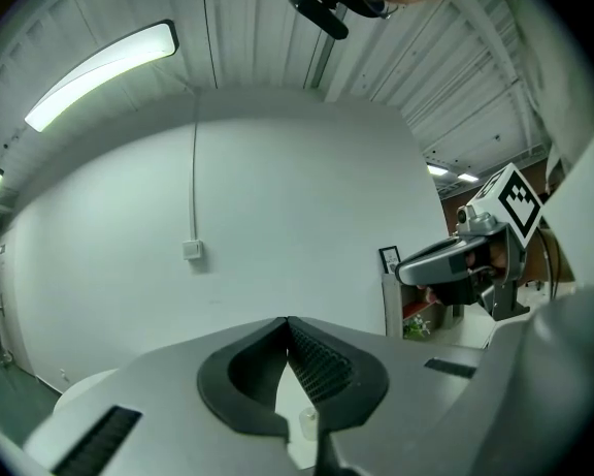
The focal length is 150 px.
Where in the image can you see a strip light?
[100,69]

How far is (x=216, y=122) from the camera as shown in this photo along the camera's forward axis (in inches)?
31.79

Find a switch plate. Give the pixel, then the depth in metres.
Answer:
(195, 251), 0.637 metres

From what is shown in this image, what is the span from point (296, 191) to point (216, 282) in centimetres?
63.2

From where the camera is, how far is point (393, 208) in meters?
1.00

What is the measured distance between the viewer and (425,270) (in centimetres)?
12.7

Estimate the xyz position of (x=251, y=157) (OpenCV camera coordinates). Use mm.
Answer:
(-258, -465, 818)

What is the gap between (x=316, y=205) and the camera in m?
0.85

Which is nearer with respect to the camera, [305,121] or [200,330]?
[200,330]

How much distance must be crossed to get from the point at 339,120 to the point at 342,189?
2.074 ft

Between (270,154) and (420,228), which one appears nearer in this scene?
(270,154)

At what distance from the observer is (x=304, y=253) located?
0.80 metres

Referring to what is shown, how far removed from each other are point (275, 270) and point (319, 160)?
0.70 meters

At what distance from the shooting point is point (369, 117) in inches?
45.34

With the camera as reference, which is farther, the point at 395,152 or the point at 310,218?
the point at 395,152

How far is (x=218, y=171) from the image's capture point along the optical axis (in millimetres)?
762

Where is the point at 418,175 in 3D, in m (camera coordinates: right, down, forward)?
(1.085, -0.567, 1.162)

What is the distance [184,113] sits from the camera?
76.8cm

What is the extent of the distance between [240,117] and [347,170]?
78.6 cm
